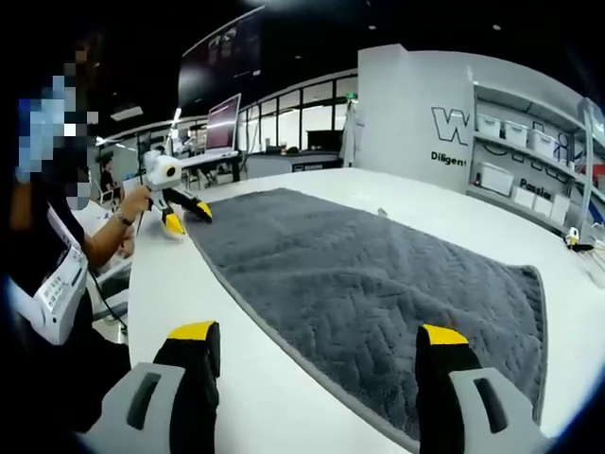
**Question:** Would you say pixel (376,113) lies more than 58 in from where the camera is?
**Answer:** yes

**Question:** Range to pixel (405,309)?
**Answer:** Its depth is about 18.0 cm.

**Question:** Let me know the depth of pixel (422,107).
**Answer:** It's roughly 195.7 cm from the lens.

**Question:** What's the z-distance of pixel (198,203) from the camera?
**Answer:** Pixel (198,203) sits about 37.6 cm away.

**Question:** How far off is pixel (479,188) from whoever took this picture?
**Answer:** About 146.3 cm from the camera.

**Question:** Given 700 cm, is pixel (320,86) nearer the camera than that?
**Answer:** yes

